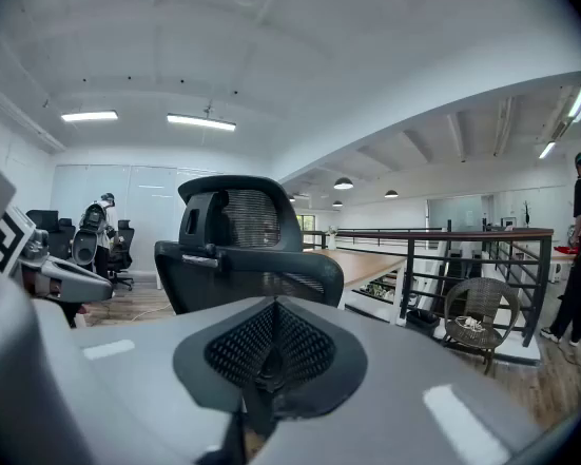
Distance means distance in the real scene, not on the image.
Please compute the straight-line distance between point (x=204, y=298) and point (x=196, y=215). 0.217m.
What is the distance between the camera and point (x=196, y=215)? 0.277m.
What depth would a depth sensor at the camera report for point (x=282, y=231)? 0.327m.
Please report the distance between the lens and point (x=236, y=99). 2.440m.
